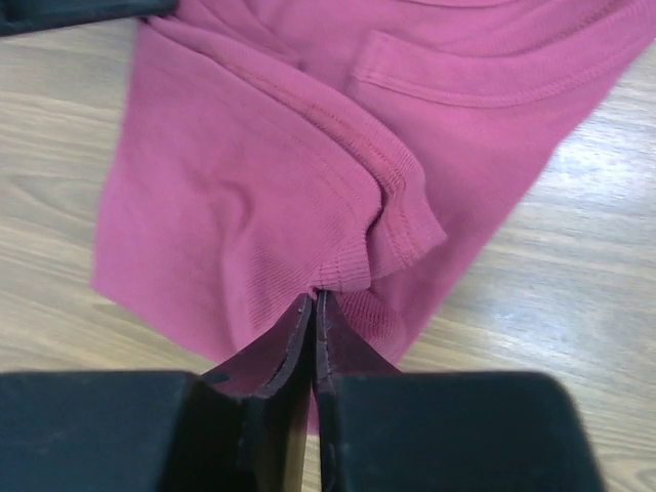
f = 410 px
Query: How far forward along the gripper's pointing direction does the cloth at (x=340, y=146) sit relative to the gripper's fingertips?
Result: 67mm
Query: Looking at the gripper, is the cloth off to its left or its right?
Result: right
